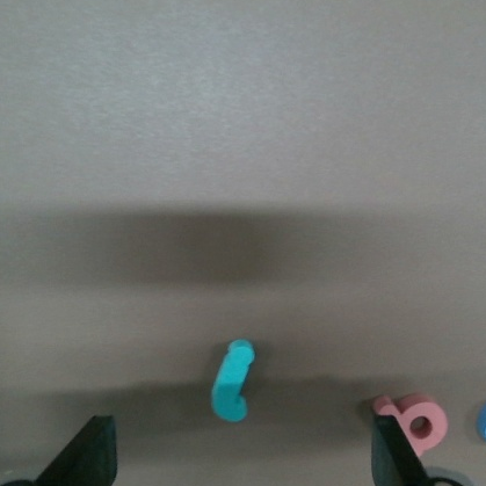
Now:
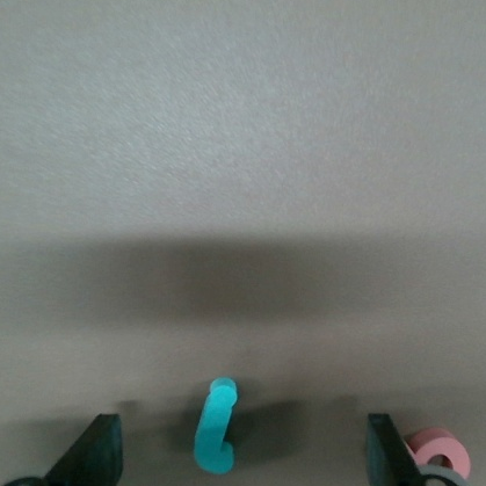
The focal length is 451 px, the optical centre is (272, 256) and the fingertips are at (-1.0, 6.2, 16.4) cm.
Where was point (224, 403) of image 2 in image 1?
[241, 362]
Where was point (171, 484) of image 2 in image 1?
[189, 429]
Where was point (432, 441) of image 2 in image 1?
[416, 405]
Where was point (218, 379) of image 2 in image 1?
[236, 341]
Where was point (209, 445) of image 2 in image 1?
[225, 398]
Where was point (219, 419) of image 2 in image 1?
[236, 375]
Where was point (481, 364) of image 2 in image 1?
[464, 341]
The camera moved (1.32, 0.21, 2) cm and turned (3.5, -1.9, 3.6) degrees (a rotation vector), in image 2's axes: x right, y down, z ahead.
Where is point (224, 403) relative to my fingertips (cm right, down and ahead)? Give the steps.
Same point in image 1: (241, 362)
Lens distortion: small
Corrected for the turn = (241, 362) rotated by (-3.5, 1.9, -3.6) degrees = (263, 393)
Shift in x = 263 − 224 = 39 px
Pixels from centre = 263 − 272 = -9 px
Depth = (focal length × move right − pixels from centre × move ahead) ÷ shift = (451 × 1.32 − (-9) × 2) ÷ 39 = (595.32 − (-18)) ÷ 39 = 613.32 ÷ 39 = 15.7 cm
Right of the camera = (x − centre x) × depth ÷ focal length = (224 − 272) × 15.7 ÷ 451 = -1.7 cm
Down from the camera = (y − centre y) × depth ÷ focal length = (403 − 256) × 15.7 ÷ 451 = 5.1 cm
Offset = (right, down, depth) − fingertips = (-1.7, 5.1, 15.7) − (-1.0, 6.2, 16.4) = (-0.7, -1.1, -0.7) cm
Is that point where the fingertips would close? maybe
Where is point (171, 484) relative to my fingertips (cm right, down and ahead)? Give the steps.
Same point in image 1: (189, 429)
Lens distortion: small
Corrected for the turn = (189, 429) rotated by (-3.5, 1.9, -3.6) degrees = (215, 465)
Shift in x = 215 − 171 = 44 px
Pixels from centre = 215 − 272 = -57 px
Depth = (focal length × move right − pixels from centre × move ahead) ÷ shift = (451 × 1.32 − (-57) × 2) ÷ 44 = (595.32 − (-114)) ÷ 44 = 709.32 ÷ 44 = 16.1 cm
Right of the camera = (x − centre x) × depth ÷ focal length = (171 − 272) × 16.1 ÷ 451 = -3.6 cm
Down from the camera = (y − centre y) × depth ÷ focal length = (484 − 256) × 16.1 ÷ 451 = 8.1 cm
Offset = (right, down, depth) − fingertips = (-3.6, 8.1, 16.1) − (-1.0, 6.2, 16.4) = (-2.6, 1.9, -0.3) cm
Is that point where the fingertips would close? no
